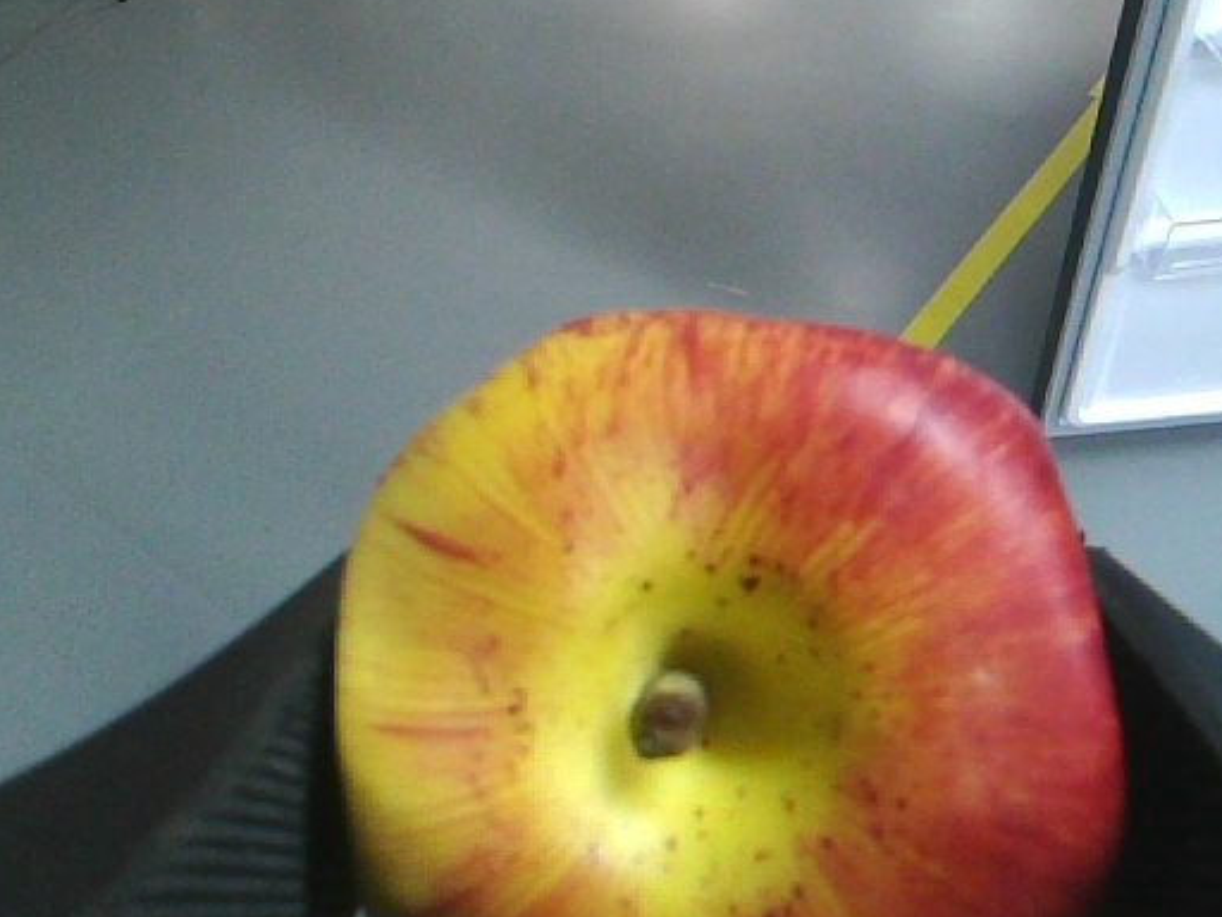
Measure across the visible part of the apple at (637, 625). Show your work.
True span ≈ 6.0 cm
Endpoints: (340, 625), (1099, 625)
Apparent span = 1099 - 340 = 759 px
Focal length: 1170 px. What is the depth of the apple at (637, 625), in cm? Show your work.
Distance = focal length · true span / apparent span = 1170 · 6.0 / 759 = 9.2 cm
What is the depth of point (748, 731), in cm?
9.7
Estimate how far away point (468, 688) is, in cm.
9.0
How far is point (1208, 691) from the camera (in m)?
0.087
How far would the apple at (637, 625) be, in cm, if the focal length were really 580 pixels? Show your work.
Distance = focal length · true span / apparent span = 580 · 6.0 / 759 = 4.6 cm
